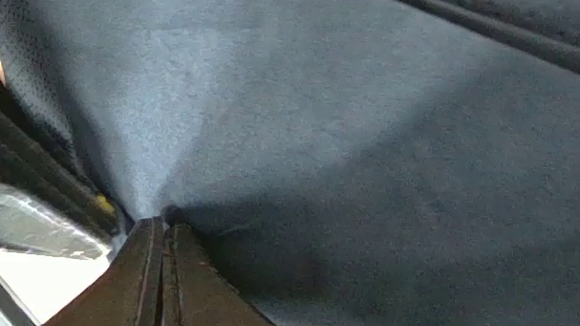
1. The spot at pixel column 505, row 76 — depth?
8.0 centimetres
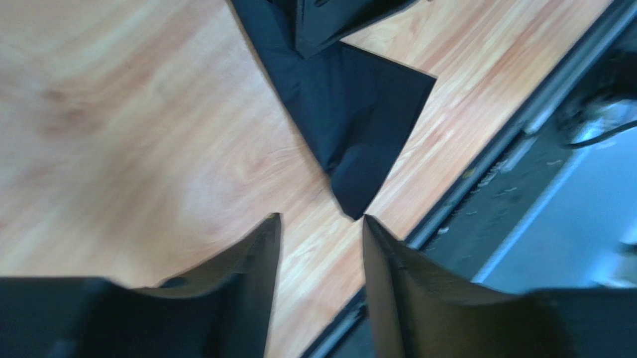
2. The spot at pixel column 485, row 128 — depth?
34.0 centimetres
